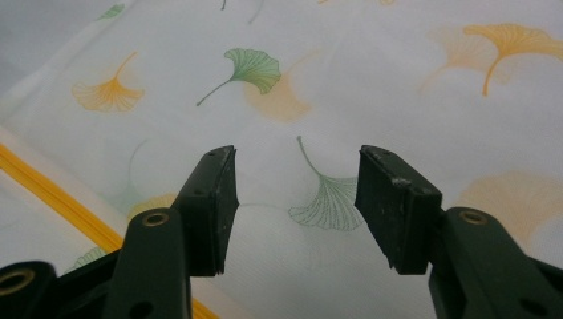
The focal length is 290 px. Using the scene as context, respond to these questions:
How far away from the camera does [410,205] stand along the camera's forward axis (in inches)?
2.80

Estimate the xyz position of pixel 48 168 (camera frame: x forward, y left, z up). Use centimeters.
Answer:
(19.5, 15.9, -0.6)

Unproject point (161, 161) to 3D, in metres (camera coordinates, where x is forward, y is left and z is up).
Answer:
(0.180, 0.075, -0.001)

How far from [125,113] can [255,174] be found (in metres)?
0.113

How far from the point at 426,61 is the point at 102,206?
218 millimetres

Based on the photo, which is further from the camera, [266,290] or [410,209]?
[266,290]

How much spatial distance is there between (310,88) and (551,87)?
0.436ft

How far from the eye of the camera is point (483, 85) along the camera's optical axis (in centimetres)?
16.5

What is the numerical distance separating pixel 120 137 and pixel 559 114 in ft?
0.849

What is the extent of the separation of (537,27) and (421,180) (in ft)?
0.580

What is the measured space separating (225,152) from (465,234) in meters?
0.071

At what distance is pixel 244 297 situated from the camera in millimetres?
137

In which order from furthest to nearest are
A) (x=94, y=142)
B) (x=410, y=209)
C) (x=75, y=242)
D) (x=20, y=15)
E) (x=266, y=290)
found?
1. (x=20, y=15)
2. (x=94, y=142)
3. (x=75, y=242)
4. (x=266, y=290)
5. (x=410, y=209)

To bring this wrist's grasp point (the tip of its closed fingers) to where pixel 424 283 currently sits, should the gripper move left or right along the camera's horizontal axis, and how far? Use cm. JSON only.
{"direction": "right", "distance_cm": 5.4}

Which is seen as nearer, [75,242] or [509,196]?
[509,196]

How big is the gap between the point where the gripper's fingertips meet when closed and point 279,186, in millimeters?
48

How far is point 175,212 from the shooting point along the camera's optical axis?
7.1 centimetres

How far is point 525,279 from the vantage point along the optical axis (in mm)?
51

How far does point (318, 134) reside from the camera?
170mm

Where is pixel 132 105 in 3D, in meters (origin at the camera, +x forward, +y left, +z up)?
(0.208, 0.108, 0.039)

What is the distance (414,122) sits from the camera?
16.2 cm

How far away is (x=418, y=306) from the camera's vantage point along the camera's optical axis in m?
0.123

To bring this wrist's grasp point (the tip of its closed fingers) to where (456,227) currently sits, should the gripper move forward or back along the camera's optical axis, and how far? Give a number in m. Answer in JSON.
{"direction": "back", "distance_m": 0.049}

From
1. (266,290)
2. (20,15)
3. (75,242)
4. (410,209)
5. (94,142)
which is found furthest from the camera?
(20,15)

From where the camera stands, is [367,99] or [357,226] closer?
[357,226]

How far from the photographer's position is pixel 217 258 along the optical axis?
0.074 meters

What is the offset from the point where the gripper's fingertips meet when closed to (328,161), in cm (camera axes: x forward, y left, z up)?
(4.9, -1.8, 0.5)
